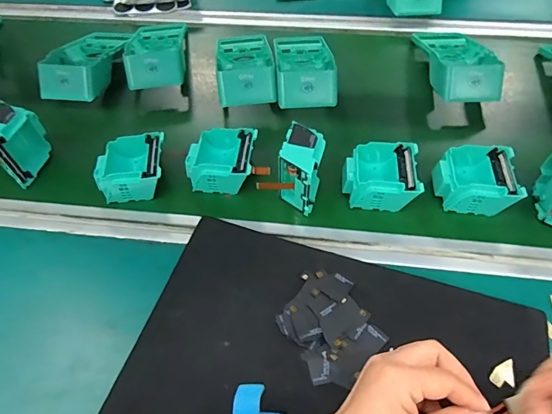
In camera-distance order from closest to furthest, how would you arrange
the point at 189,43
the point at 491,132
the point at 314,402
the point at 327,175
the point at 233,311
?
1. the point at 314,402
2. the point at 233,311
3. the point at 327,175
4. the point at 491,132
5. the point at 189,43

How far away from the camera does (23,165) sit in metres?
0.479

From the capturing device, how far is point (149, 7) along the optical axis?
712 mm

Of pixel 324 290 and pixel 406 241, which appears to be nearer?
pixel 324 290

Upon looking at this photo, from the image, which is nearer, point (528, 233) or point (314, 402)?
point (314, 402)

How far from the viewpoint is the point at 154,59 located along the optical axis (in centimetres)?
54.9

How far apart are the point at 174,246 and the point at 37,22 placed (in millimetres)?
569

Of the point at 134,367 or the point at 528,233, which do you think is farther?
the point at 528,233

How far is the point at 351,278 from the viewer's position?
381 millimetres

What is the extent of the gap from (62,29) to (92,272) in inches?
19.71

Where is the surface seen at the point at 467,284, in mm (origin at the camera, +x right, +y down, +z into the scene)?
(186, 75, 382)

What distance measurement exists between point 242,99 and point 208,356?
0.334 metres

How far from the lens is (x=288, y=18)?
27.27 inches

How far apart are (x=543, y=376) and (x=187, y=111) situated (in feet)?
1.666

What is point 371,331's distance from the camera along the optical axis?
35.3cm

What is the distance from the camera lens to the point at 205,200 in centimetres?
46.1

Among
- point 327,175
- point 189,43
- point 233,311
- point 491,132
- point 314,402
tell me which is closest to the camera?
point 314,402

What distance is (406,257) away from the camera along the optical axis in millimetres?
406

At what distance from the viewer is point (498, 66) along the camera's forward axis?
20.49 inches

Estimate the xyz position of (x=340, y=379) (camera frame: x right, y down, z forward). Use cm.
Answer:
(5.4, 14.5, 33.1)

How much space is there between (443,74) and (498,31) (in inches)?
8.94

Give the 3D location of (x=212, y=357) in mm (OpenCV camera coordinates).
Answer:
(-55, 130, 340)

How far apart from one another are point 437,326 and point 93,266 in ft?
1.148
